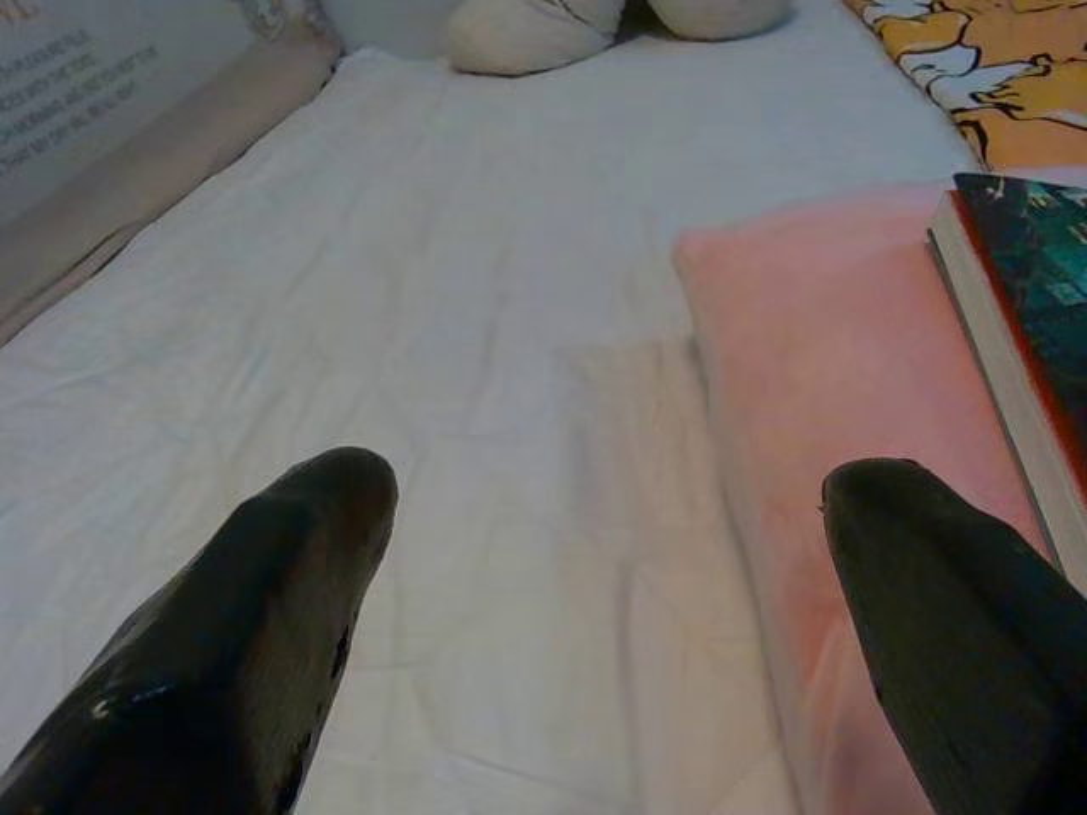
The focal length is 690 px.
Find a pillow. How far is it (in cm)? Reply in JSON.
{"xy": [503, 38], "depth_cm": 92.1}
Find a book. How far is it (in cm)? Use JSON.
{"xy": [1006, 236], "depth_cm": 21.2}
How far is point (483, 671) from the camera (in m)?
0.30
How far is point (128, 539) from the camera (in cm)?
38.7
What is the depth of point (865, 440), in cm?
21.0
